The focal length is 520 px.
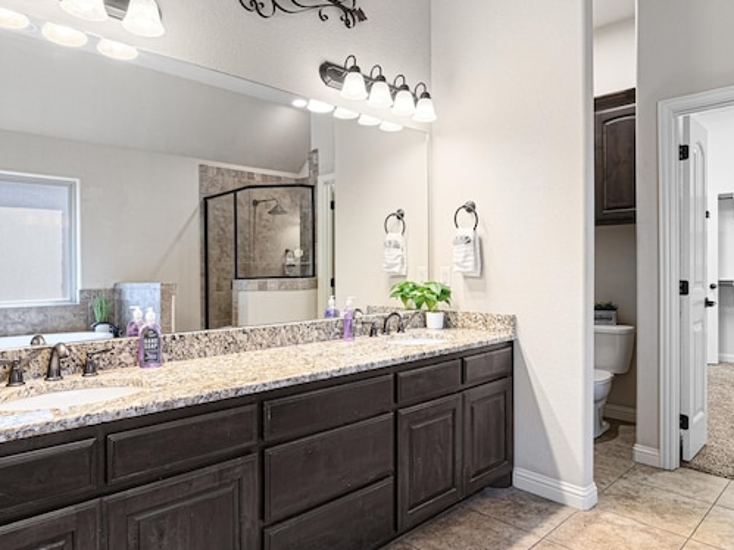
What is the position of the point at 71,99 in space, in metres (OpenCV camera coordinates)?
(-1.03, -0.61, 1.84)

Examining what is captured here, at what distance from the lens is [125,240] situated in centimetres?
194

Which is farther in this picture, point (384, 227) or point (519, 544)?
point (384, 227)

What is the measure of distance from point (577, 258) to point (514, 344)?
1.82 ft

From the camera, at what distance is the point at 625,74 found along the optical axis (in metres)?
3.94

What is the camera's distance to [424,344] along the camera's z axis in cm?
235

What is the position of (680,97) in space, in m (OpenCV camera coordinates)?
(1.74, -0.98, 2.88)

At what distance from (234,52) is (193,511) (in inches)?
70.1

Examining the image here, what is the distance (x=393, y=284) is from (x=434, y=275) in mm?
267

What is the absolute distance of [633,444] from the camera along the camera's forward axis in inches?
134

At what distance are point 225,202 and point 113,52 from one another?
67 cm

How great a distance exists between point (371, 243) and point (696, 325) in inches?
78.6

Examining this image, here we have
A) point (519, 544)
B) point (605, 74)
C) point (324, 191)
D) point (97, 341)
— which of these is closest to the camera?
point (97, 341)

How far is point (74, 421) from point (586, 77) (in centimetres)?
251

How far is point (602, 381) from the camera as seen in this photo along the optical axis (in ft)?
10.8

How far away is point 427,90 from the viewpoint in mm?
3110

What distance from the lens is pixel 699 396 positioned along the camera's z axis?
10.4 ft

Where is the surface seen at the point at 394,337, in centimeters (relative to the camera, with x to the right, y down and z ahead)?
(15, 33, 272)

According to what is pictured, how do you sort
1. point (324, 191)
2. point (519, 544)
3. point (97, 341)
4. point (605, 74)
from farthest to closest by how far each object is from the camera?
point (605, 74) > point (324, 191) > point (519, 544) > point (97, 341)

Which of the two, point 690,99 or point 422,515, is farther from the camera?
point 690,99

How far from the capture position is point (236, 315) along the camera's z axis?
2233mm

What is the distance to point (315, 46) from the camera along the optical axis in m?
2.53
